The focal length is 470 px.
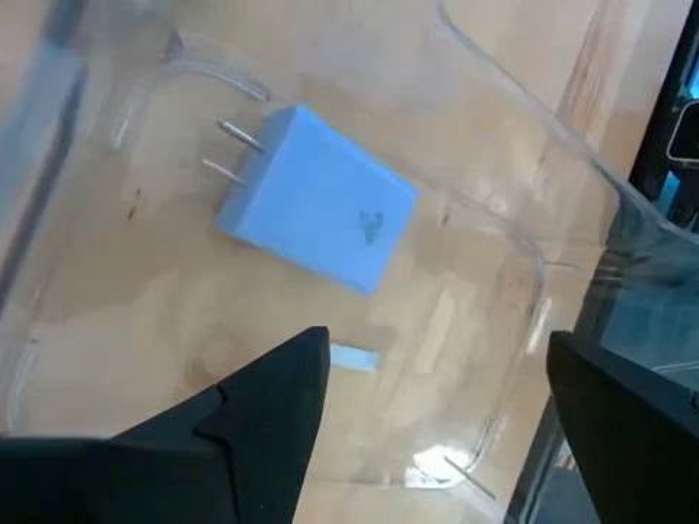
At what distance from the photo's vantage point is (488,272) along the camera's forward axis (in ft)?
0.822

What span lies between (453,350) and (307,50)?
160mm

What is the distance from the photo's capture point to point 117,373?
6.59 inches

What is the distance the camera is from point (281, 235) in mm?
158

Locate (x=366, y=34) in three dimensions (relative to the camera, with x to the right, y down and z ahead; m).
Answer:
(0.007, -0.092, 0.190)

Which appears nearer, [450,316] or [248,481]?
[248,481]

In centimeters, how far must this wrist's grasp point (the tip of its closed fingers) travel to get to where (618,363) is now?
3.9

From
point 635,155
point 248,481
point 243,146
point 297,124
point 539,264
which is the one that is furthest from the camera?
point 635,155

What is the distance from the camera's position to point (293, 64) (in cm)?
17.8

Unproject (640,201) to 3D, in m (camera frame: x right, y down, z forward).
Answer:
(0.201, -0.042, 0.307)

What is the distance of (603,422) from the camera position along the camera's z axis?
0.077 metres

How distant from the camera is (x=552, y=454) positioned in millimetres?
300

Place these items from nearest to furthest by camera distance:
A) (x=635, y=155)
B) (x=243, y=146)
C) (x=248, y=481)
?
(x=248, y=481)
(x=243, y=146)
(x=635, y=155)

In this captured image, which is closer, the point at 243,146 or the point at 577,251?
the point at 243,146

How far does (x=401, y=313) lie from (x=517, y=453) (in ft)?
0.483

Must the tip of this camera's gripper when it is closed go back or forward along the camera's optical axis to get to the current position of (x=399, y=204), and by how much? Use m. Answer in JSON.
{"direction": "forward", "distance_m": 0.068}

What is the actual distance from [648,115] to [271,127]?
27.2cm

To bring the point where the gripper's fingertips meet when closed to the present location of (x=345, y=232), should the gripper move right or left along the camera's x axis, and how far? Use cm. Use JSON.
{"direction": "left", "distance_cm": 2.1}

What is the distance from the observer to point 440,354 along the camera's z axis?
24.3cm

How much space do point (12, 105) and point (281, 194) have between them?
78 millimetres

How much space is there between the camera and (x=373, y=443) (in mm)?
231

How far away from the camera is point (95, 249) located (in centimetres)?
15.8

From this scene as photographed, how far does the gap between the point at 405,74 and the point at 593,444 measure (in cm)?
16.8

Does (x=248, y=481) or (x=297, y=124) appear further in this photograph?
(x=297, y=124)

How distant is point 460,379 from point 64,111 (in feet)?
0.691

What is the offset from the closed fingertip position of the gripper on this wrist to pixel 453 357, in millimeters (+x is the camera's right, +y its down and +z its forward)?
(36, 31, 140)

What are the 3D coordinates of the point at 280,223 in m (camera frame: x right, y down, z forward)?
(-0.022, -0.013, 0.156)
